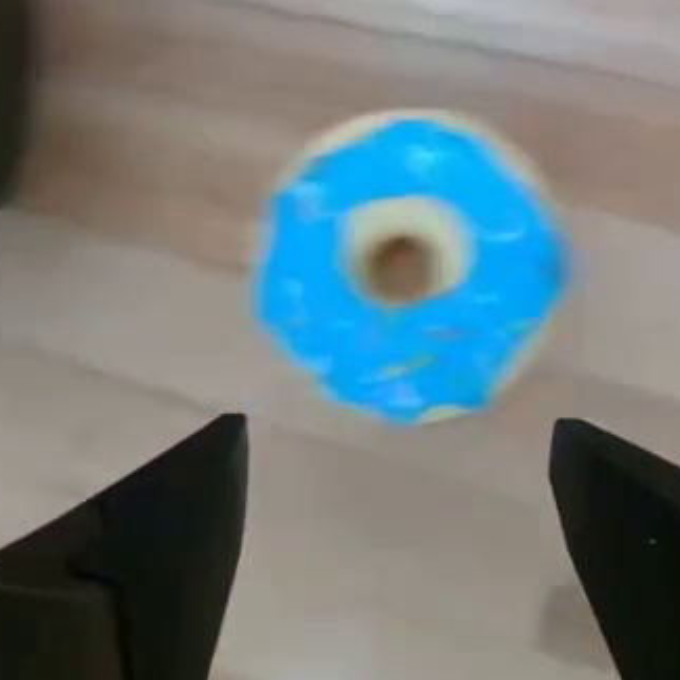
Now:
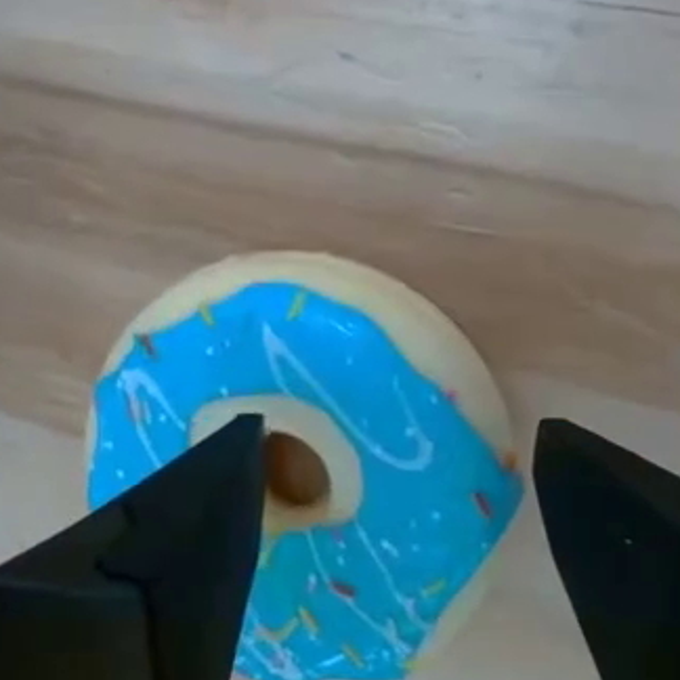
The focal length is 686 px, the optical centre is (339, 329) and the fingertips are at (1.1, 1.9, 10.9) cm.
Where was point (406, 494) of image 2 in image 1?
[506, 261]
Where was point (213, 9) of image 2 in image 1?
out of view
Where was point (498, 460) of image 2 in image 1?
[564, 244]
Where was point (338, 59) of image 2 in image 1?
out of view
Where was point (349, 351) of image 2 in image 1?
[473, 161]
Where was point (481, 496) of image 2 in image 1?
[553, 267]
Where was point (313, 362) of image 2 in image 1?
[446, 170]
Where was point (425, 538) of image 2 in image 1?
[516, 292]
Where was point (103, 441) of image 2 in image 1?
[280, 237]
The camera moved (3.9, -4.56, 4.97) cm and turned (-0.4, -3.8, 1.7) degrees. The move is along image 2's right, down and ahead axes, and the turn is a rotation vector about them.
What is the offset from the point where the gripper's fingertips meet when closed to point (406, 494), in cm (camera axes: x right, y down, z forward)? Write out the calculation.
In image 1: (506, 261)
Lens distortion: small
Corrected for the turn = (506, 261) rotated by (0.4, 3.8, -1.7) degrees = (553, 249)
Shift in y = 249 - 494 = -245 px
Pixels from centre = 249 - 329 = -80 px
Depth = (focal length × move down - pixels from centre × move ahead) / shift = (686 × (-4.56) - (-80) × 4.97) / (-245) = (-3128.16 - (-397.6)) / (-245) = -2730.56 / (-245) = 11.1 cm
Right of the camera = (x - centre x) × depth / focal length = (406 - 339) × 11.1 / 686 = 1.1 cm
Down from the camera = (y - centre y) × depth / focal length = (494 - 329) × 11.1 / 686 = 2.7 cm
Offset = (right, down, depth) - fingertips = (1.1, 2.7, 11.1) - (1.1, 1.9, 10.9) = (0.0, 0.8, 0.2) cm
Between the fingers? yes
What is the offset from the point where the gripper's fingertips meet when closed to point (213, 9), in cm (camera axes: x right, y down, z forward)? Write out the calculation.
In image 1: out of view, so can't triangulate
Depth ≈ 13.8 cm
Right of the camera = (x - centre x) × depth / focal length = (213 - 339) × 13.8 / 686 = -2.5 cm
Down from the camera = (y - centre y) × depth / focal length = (9 - 329) × 13.8 / 686 = -6.4 cm
Offset = (right, down, depth) - fingertips = (-2.5, -6.4, 13.8) - (1.1, 1.9, 10.9) = (-3.6, -8.3, 2.9) cm
Between the fingers? no
